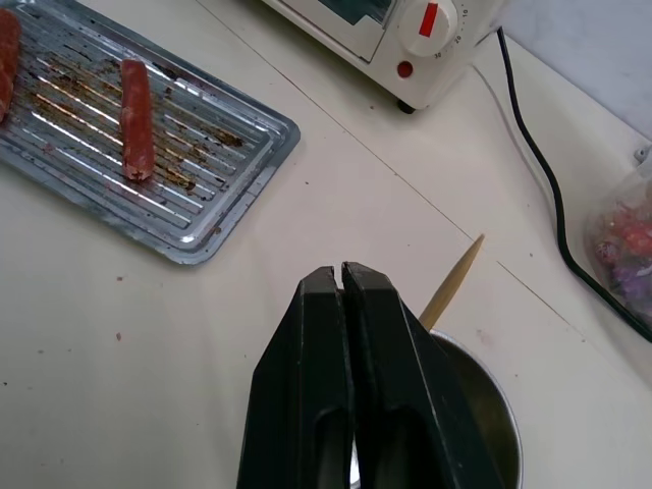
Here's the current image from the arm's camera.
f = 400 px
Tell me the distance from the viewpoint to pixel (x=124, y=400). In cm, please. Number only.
17.2
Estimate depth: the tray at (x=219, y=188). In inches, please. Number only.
9.9
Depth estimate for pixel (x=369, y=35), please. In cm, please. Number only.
31.3
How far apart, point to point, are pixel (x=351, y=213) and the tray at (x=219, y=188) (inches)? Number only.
3.6
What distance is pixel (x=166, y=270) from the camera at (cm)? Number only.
21.3
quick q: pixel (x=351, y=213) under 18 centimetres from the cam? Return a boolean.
False
